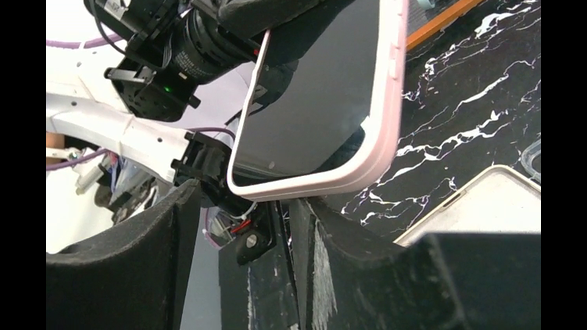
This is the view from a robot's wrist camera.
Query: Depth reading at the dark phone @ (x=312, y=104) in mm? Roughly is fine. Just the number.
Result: 121
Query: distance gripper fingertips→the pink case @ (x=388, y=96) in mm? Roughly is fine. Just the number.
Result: 76
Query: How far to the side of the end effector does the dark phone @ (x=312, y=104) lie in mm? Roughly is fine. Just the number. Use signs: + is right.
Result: 26
